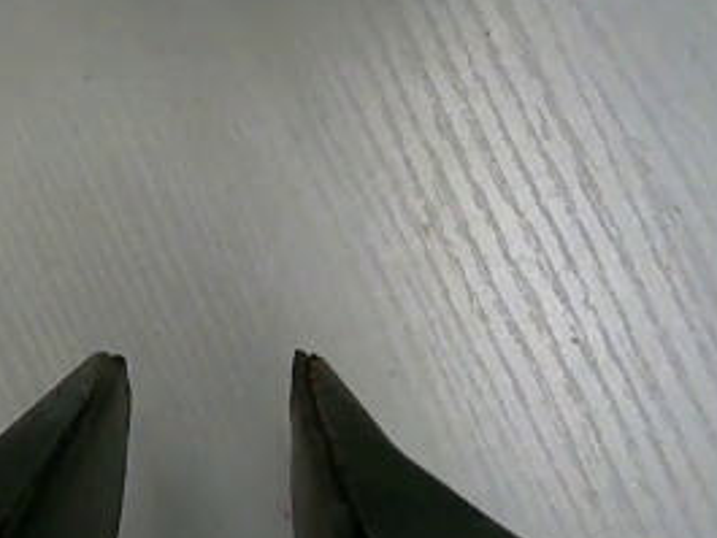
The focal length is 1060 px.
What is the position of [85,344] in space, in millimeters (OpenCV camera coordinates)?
(-58, 16, 220)

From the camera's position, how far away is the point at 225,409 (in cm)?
21.8

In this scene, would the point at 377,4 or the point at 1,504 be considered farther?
the point at 377,4

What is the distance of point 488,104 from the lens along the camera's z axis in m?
0.22

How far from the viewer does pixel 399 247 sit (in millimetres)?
221

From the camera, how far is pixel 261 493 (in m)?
0.22

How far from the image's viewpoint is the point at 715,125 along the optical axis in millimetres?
221

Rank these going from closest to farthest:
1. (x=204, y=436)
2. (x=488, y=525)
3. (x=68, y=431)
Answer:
(x=488, y=525), (x=68, y=431), (x=204, y=436)

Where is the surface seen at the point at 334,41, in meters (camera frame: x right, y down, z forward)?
(-0.005, -0.048, 0.225)

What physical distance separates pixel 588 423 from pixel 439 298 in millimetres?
38

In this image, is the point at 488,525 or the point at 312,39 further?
the point at 312,39

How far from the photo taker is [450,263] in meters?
0.22

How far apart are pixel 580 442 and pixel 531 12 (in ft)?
0.29

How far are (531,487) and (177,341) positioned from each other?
0.08 m

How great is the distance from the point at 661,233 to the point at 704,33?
4.2 cm

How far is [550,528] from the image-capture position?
0.706 feet

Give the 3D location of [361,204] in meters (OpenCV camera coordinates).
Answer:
(0.000, -0.013, 0.221)

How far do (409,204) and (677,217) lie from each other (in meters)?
0.05

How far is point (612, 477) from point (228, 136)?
10.4 cm

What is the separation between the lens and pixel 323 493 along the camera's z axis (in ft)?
0.34

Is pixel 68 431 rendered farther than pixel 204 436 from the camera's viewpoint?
No

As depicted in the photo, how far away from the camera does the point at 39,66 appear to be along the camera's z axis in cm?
22.6

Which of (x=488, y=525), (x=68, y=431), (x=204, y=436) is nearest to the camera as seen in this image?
(x=488, y=525)
